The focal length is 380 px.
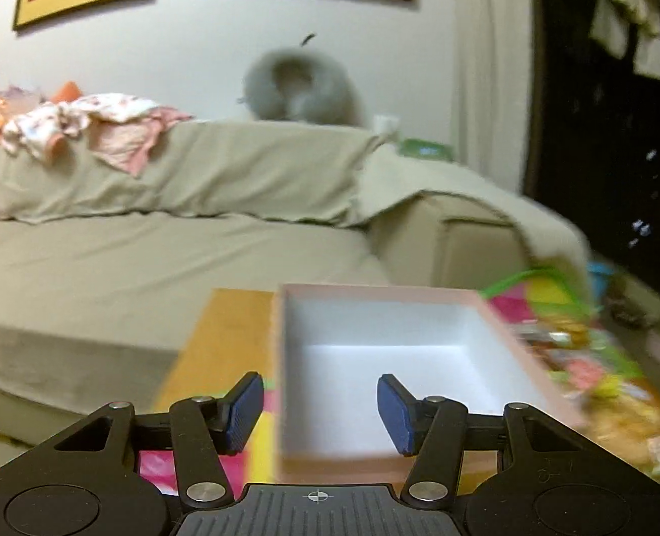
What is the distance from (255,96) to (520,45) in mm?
754

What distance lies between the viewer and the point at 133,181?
38.04 inches

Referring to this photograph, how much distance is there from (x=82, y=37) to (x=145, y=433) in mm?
1530

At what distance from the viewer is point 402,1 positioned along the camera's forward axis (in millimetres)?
1030

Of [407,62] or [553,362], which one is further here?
[407,62]

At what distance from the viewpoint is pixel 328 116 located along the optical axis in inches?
42.25

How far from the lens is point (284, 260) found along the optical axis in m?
0.732

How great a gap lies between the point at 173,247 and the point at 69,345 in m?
0.314

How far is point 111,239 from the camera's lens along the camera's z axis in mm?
753

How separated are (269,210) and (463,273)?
65.7 centimetres

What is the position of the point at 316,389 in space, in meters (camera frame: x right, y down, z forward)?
(-0.011, 0.099, 0.296)

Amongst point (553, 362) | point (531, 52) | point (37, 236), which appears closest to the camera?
point (553, 362)

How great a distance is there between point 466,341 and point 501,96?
27.37 inches

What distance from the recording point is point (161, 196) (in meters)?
0.988

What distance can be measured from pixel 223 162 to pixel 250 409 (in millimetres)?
970

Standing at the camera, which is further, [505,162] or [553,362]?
[505,162]

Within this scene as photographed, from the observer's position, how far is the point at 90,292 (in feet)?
1.820

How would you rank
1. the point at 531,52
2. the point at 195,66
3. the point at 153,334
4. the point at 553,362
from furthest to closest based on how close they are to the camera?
1. the point at 195,66
2. the point at 531,52
3. the point at 153,334
4. the point at 553,362

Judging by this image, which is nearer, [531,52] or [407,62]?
[531,52]

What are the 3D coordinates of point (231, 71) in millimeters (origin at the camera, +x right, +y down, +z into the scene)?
(-316, -652, 1088)

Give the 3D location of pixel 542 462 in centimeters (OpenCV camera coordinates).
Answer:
(4.4, 3.9, 6.1)

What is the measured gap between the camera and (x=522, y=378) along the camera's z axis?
255 mm

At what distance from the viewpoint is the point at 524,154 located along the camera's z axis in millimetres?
770
